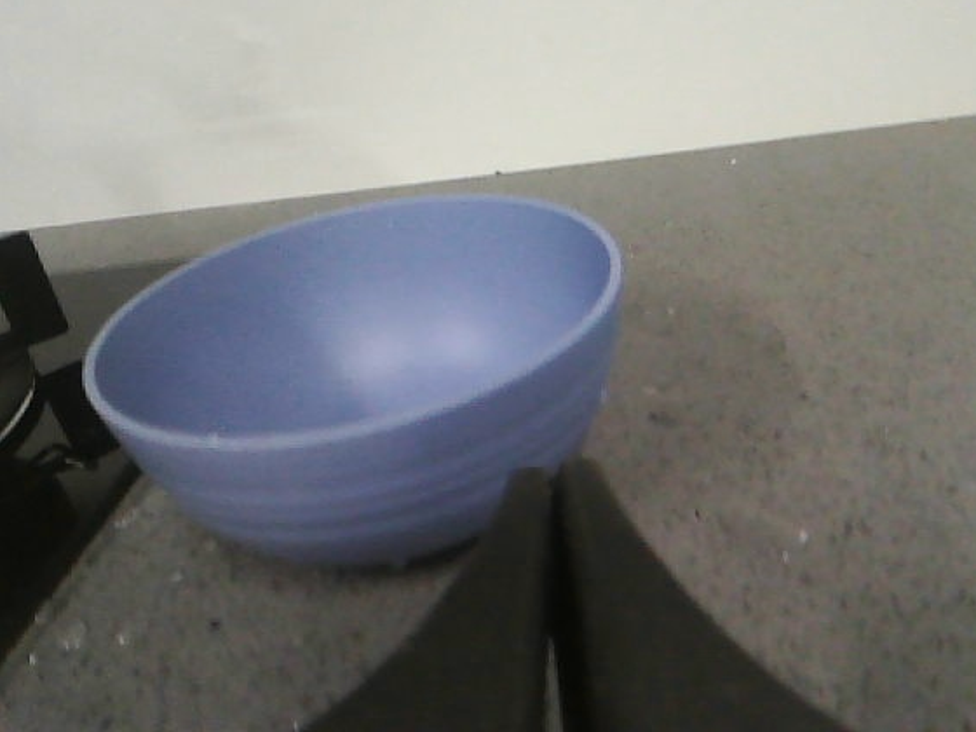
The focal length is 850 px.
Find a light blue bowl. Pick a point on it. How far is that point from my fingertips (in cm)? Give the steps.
Where the fingertips would meet: pixel (565, 527), depth ~ 11.7 cm
Light blue bowl: pixel (335, 387), depth ~ 30.4 cm
Forward = object depth - fingertip depth = 30.4 - 11.7 = 18.7 cm
Right of the fingertips ~ -8.1 cm
Down from the fingertips ~ 0.1 cm
Total distance = sqrt(forward**2 + right**2 + down**2) = sqrt(18.7**2 + (-8.1)**2 + 0.1**2) = 20.4 cm
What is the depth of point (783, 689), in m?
0.07
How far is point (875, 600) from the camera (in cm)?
21.3
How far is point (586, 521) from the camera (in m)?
0.09
